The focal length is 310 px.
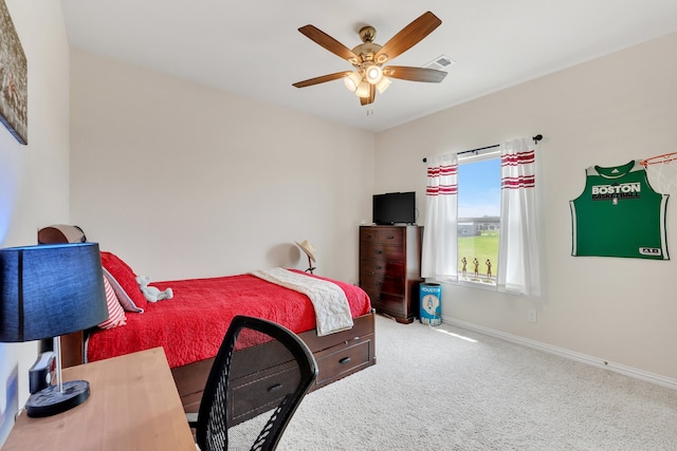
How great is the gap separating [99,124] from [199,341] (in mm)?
2260

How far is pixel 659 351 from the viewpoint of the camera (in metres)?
2.40

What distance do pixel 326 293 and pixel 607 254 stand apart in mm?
2451

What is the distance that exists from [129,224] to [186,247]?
1.80 feet

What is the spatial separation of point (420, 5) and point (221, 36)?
1534 mm

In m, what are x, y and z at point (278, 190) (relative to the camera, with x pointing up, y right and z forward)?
(0.44, -0.76, 3.90)

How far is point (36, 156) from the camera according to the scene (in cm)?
149

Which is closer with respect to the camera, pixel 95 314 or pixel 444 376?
pixel 95 314

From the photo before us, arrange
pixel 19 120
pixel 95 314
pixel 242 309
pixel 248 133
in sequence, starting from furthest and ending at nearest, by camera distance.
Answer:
1. pixel 248 133
2. pixel 242 309
3. pixel 19 120
4. pixel 95 314

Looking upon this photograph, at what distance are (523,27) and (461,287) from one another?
2657mm

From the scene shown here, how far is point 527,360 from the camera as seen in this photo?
2.79m

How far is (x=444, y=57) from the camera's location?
2.72m

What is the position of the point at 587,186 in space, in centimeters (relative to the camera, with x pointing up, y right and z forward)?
(35, 224, 276)

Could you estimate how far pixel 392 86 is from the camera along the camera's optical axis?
330 centimetres

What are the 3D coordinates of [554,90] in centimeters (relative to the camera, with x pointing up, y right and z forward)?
(130, 208, 296)

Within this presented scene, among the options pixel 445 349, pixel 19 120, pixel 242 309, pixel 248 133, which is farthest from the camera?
pixel 248 133

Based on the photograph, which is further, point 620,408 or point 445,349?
point 445,349

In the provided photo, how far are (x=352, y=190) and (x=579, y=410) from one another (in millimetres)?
3447

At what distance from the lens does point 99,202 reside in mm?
2750

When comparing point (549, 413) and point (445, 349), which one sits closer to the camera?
point (549, 413)

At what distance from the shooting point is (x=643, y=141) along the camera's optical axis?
2.49 m

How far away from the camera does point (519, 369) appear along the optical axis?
104 inches

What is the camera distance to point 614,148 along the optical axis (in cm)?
263
